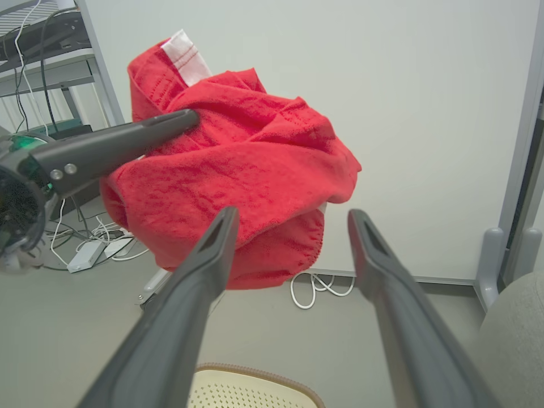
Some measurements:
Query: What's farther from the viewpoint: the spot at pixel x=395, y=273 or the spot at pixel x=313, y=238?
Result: the spot at pixel x=313, y=238
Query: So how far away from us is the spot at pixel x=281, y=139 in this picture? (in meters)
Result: 0.156 m
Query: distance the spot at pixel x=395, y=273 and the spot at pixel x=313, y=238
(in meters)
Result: 0.100 m
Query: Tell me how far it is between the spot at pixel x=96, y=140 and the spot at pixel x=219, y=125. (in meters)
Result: 0.062 m
